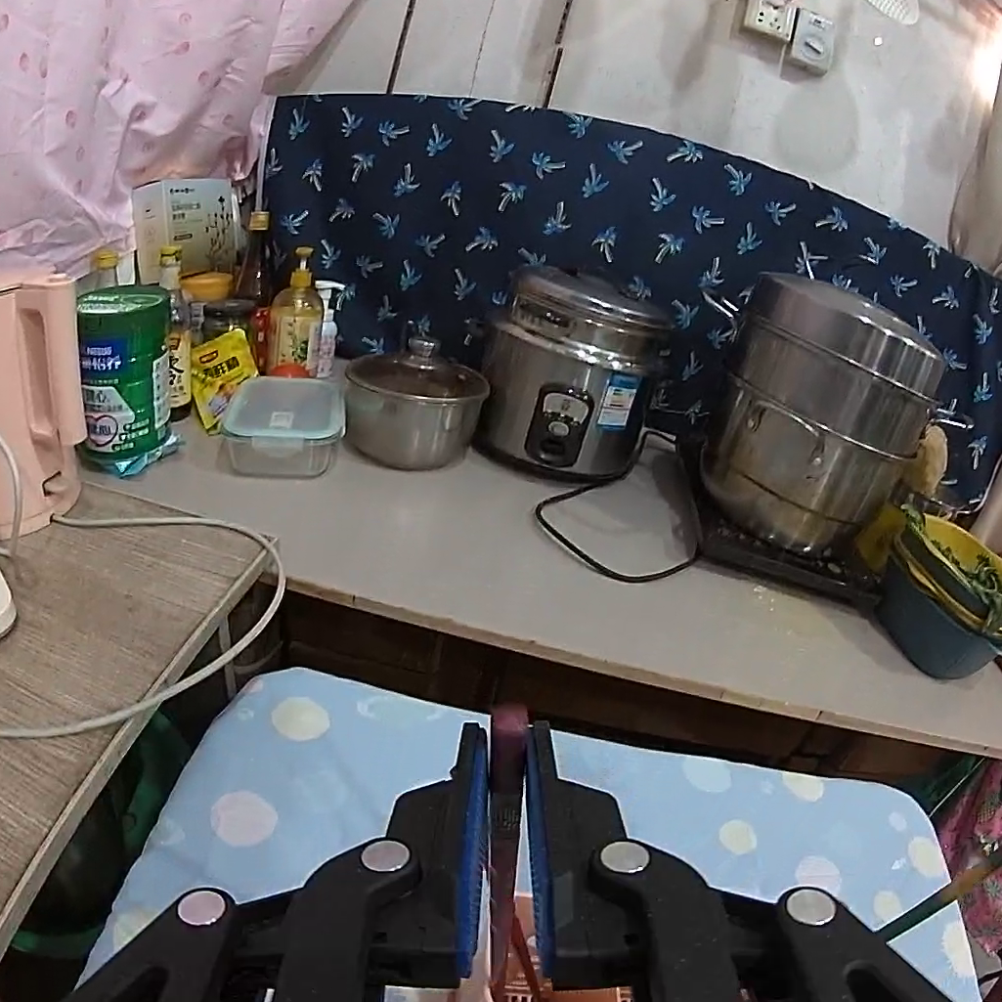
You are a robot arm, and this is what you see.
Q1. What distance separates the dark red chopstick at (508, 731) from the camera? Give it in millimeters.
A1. The dark red chopstick at (508, 731) sits about 116 mm away.

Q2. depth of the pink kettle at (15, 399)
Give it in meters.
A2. It's roughly 0.379 m from the lens.

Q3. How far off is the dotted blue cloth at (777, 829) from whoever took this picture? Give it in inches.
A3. About 17.9 in.

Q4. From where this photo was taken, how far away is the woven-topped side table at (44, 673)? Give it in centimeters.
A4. 34.5 cm, roughly.

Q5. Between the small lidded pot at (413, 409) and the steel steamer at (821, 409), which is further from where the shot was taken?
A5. The small lidded pot, by depth.

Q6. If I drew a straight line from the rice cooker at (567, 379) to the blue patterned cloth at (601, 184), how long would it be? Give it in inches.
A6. About 15.6 in apart.

